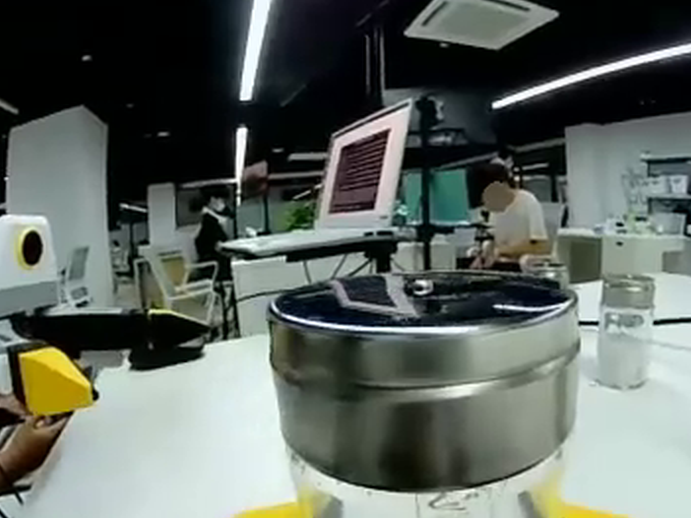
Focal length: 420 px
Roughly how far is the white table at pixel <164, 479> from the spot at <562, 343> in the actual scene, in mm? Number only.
243
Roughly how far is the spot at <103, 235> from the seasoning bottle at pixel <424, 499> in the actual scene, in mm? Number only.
4950
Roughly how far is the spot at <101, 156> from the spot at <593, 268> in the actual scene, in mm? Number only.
5082
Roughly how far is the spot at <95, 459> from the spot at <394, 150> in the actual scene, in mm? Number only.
643
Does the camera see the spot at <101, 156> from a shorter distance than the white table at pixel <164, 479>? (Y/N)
N
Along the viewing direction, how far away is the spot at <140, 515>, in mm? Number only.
174
